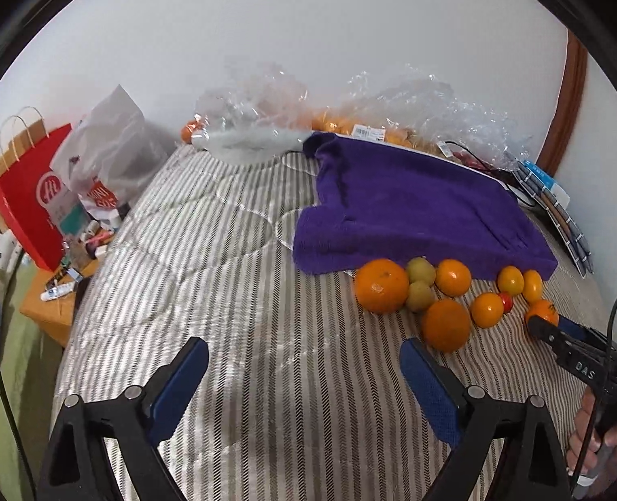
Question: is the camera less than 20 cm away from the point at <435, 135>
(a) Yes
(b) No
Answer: b

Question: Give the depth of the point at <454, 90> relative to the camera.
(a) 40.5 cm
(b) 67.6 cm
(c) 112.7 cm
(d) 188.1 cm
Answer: a

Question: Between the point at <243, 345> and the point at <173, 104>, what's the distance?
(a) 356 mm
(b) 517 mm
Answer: b

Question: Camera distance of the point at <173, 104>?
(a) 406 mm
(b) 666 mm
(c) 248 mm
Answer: a

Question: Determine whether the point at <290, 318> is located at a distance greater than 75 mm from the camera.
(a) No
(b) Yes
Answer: b

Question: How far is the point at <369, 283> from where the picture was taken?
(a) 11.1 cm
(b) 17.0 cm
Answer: b

